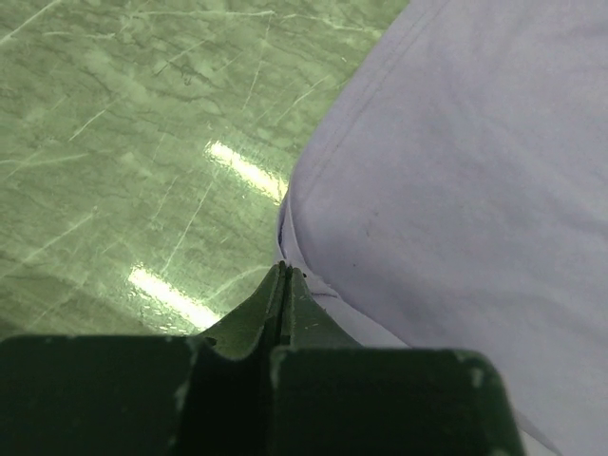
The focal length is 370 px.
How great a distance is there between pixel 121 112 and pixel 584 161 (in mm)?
316

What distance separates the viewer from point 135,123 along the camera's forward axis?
24.4cm

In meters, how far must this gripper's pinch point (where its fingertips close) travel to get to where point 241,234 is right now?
0.105

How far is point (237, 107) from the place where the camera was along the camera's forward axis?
0.807ft

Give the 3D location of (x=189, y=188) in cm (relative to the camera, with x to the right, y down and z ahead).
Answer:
(-7.5, -2.8, 24.6)

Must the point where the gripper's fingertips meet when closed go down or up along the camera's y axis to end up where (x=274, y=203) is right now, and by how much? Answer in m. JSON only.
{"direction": "up", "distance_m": 0.035}

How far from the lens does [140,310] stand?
24.6cm

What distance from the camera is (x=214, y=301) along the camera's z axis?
247mm

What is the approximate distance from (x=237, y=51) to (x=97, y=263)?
169mm

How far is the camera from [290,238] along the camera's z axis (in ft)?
0.810

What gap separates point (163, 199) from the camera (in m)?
0.245

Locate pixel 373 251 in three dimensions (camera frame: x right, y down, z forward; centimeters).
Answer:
(4.8, 1.4, 25.0)

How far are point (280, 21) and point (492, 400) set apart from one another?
266mm

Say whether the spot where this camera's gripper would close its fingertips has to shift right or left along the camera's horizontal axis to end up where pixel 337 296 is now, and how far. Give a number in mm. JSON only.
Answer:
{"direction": "right", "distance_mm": 29}

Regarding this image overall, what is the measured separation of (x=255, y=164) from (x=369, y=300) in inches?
4.66

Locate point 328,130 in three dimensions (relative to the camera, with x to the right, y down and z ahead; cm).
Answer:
(1.7, -6.6, 24.7)

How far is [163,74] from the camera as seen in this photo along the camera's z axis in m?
0.244

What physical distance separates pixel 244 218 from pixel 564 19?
0.256 m

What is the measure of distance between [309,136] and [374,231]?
0.077 metres

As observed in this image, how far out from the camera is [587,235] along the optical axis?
0.254 m

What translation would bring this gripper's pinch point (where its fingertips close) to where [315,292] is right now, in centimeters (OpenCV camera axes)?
(1.5, 2.3, 9.9)

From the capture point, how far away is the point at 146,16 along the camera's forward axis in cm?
24.3
